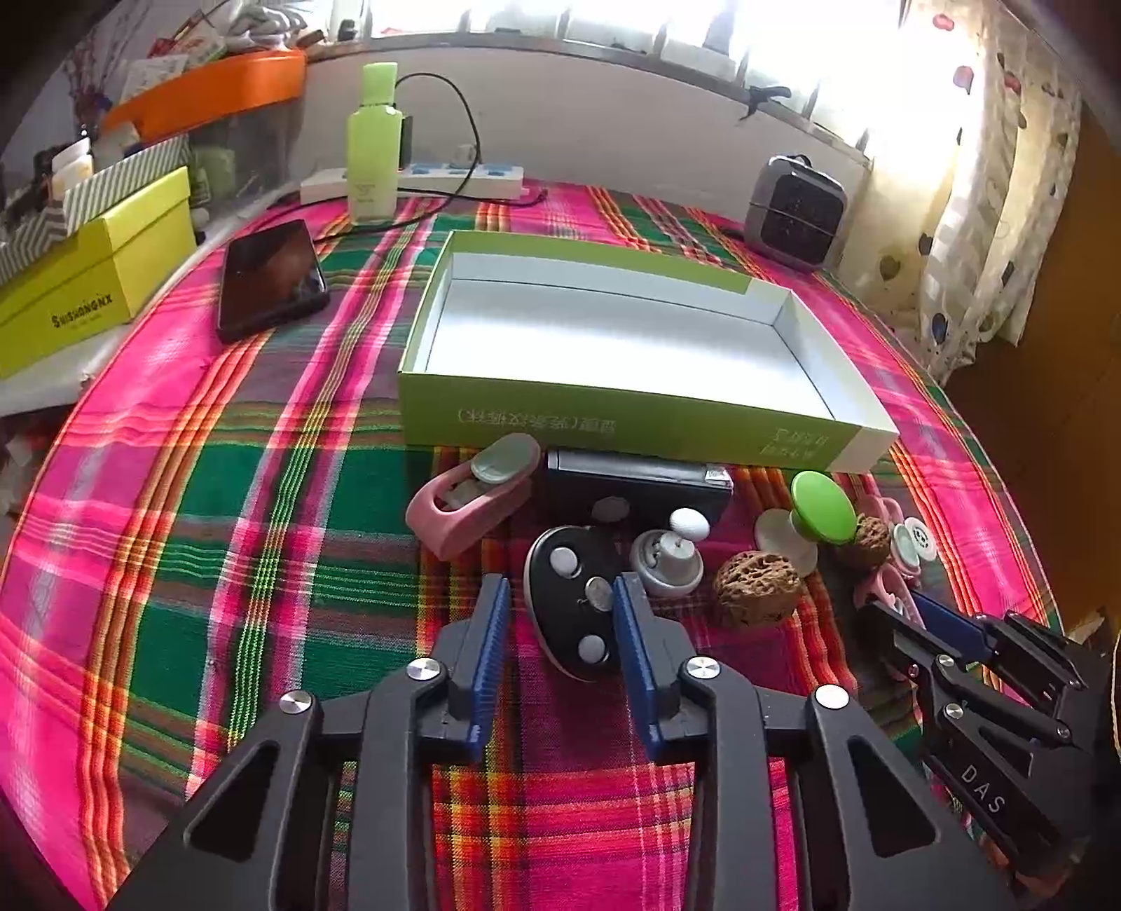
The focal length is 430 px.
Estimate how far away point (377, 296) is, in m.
0.233
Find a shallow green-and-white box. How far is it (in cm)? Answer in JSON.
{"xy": [569, 343], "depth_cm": 22.3}
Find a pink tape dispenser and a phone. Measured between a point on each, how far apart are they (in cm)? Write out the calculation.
Pink tape dispenser: pixel (464, 501), depth ~ 13.4 cm
Phone: pixel (274, 282), depth ~ 21.4 cm
Offset in the image plane ~ 20.4 cm
Depth offset = 21.4 - 13.4 = 8.0 cm
Straight-line distance = sqrt(offset in the image plane**2 + depth offset**2) = sqrt(20.4**2 + 8.0**2) = 21.9 cm
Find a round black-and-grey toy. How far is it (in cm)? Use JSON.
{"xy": [574, 564], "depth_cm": 12.3}
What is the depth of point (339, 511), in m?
0.142
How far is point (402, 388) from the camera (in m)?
0.141
